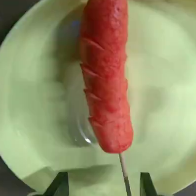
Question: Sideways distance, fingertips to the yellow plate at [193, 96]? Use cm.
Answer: Right by 7.1 centimetres

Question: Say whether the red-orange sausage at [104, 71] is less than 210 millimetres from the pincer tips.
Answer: Yes

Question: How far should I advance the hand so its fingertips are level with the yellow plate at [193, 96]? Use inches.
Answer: 0.3 inches

